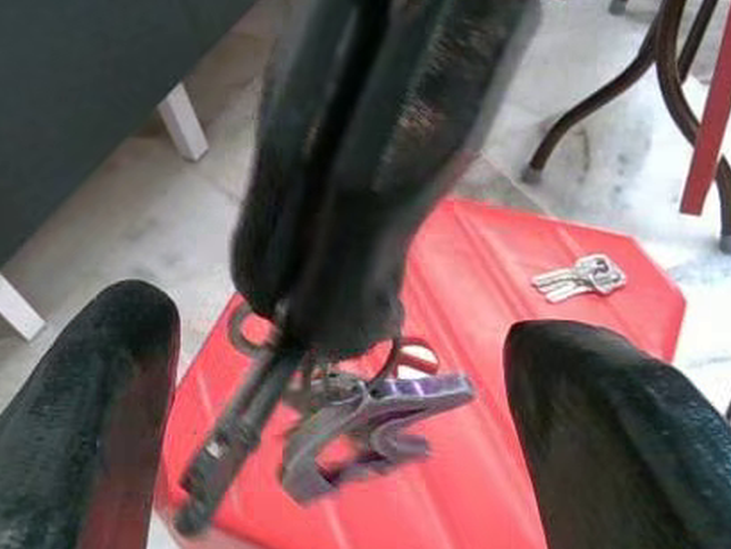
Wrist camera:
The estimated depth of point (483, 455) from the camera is 378 mm.
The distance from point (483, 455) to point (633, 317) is 120 mm.
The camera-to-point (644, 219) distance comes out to 1003 mm.
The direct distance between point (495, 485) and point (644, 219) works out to 725 mm.
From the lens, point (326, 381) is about 127 mm away.
